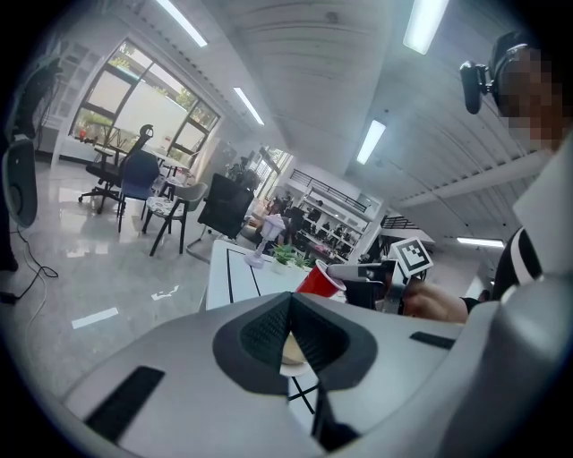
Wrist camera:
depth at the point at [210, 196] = 52.3 inches
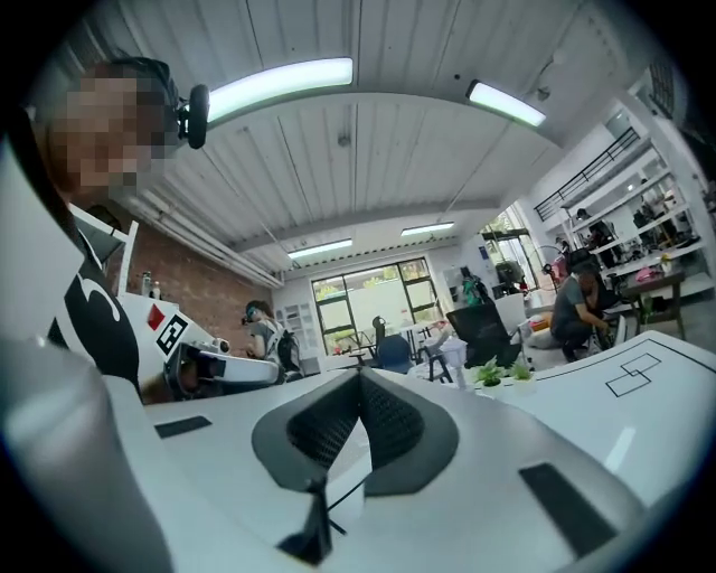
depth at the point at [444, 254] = 182.2 inches
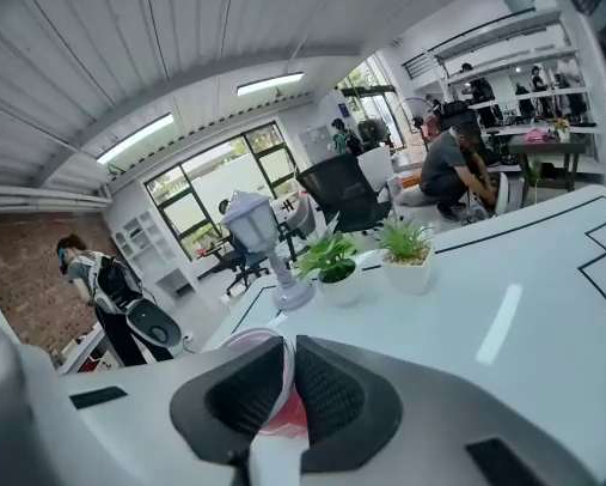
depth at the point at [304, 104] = 161.9 inches
